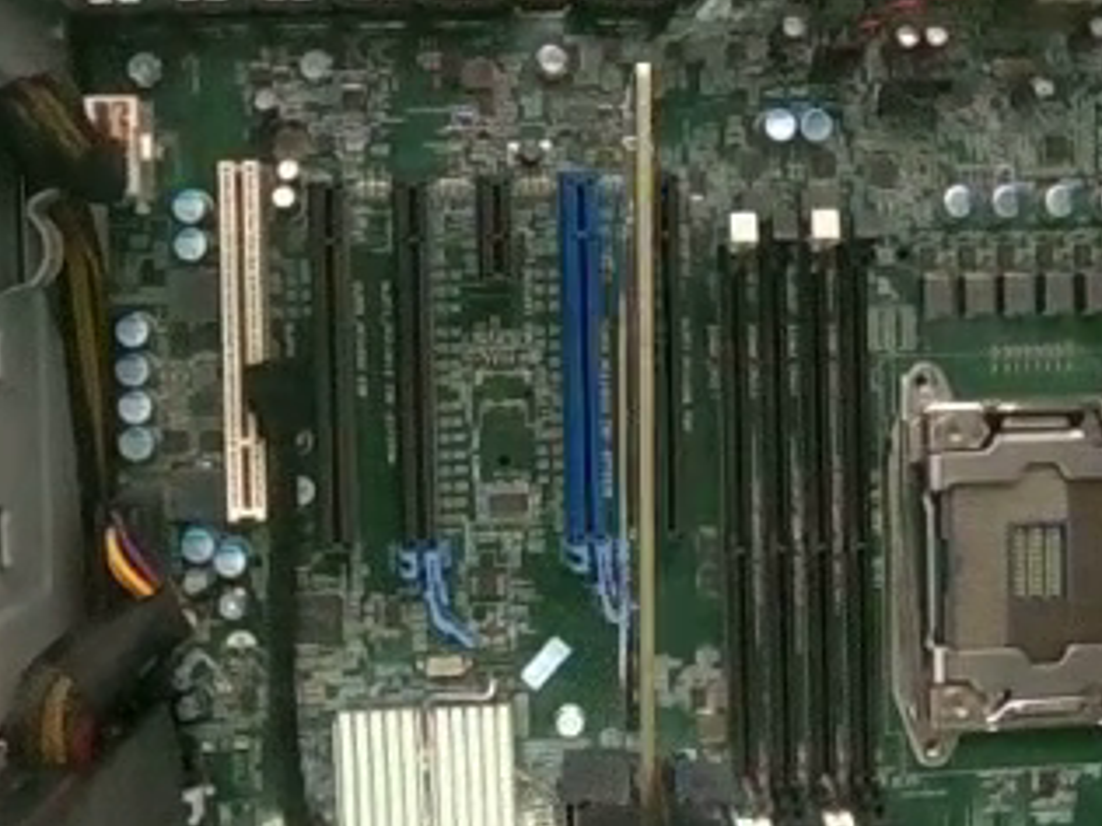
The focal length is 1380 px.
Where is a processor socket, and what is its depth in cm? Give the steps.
Position in the image: (1040, 509)
Opposite edges: (1029, 403), (1041, 725)
Size in the image = √((1041 − 1029)² + (725 − 403)²) = 322 px
Real size ≈ 8.2 cm
Depth = focal length × real size / size in the image = 1380 × 8.2 / 322 = 35.1 cm
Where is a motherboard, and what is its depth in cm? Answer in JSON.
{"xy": [939, 316], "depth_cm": 35.2}
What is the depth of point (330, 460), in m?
0.333
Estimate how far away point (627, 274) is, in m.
0.341
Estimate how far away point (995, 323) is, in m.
0.354
